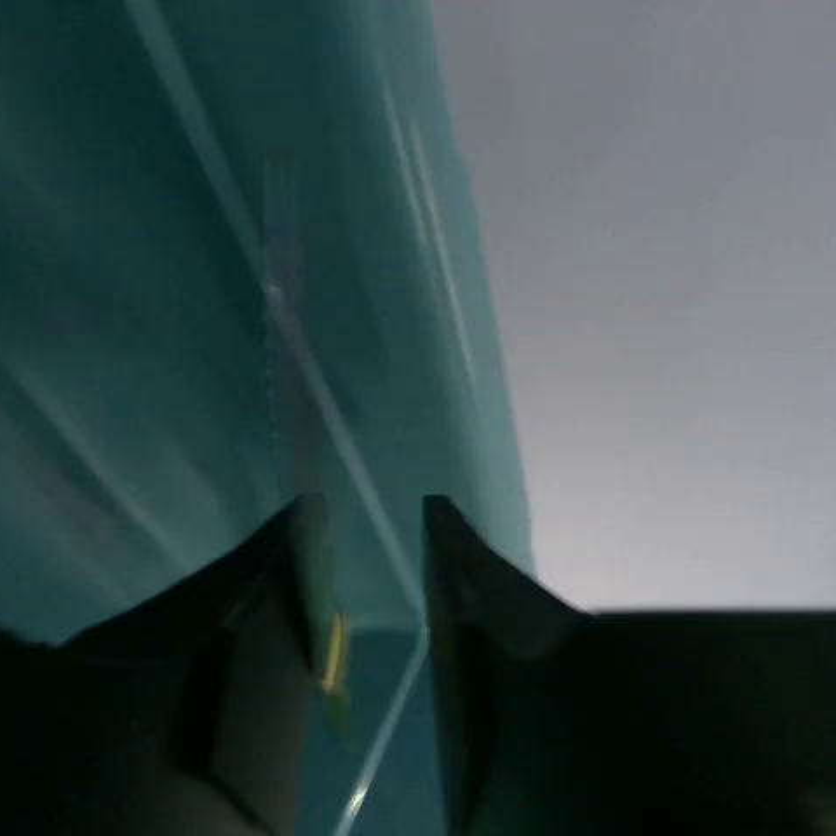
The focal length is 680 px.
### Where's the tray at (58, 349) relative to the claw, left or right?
Left.

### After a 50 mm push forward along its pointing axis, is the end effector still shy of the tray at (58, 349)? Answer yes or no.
No.

